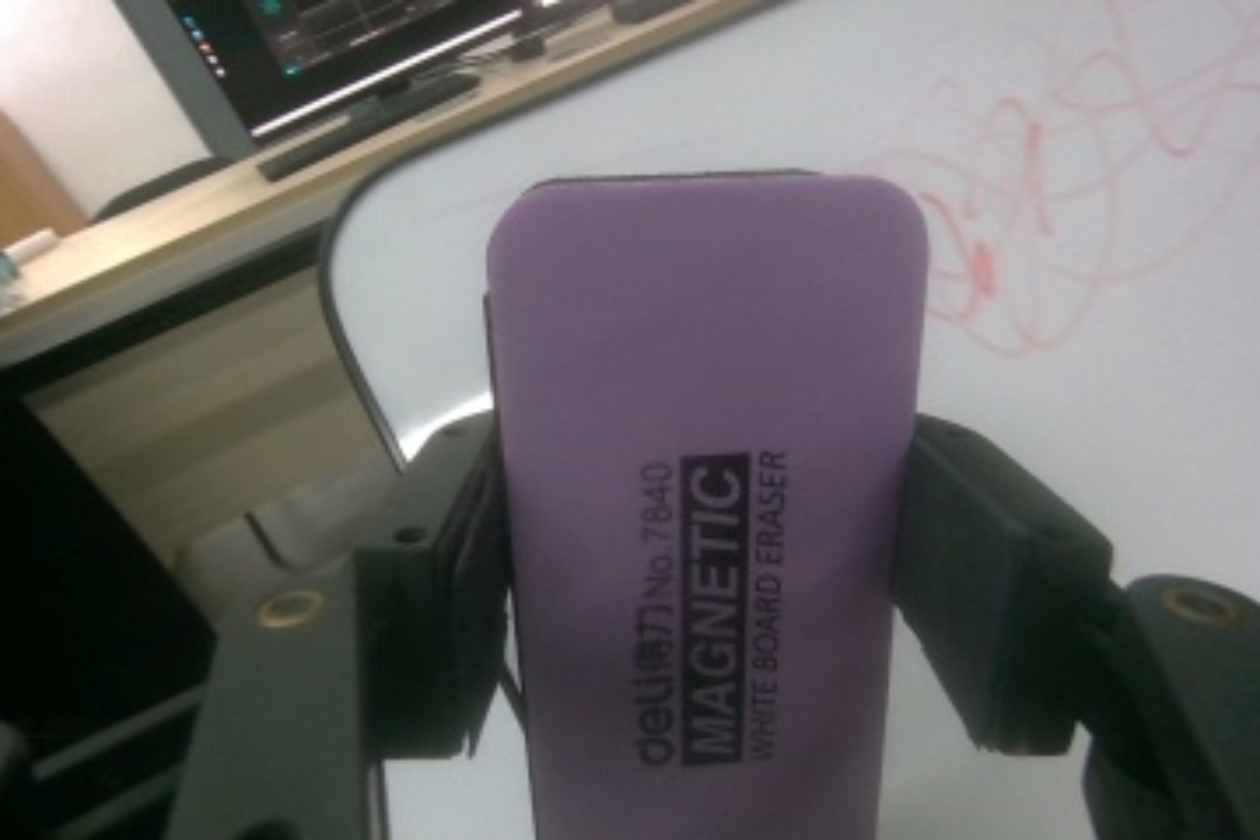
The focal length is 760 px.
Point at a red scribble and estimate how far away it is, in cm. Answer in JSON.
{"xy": [1072, 180], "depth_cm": 19.7}
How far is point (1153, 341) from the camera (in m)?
0.192
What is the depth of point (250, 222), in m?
1.254
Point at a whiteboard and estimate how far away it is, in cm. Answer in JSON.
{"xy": [1125, 141], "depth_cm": 19.9}
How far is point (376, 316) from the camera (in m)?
0.184
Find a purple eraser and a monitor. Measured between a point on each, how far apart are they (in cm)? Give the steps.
Purple eraser: at (705, 302), depth ≈ 8.5 cm
Monitor: at (267, 61), depth ≈ 156.6 cm
Difference in the image plane ≈ 105.3 cm
Depth difference = 156.6 − 8.5 = 148.1 cm
Distance = √(difference in the image plane² + depth difference²) = √(105.3² + 148.1²) = 181.7 cm
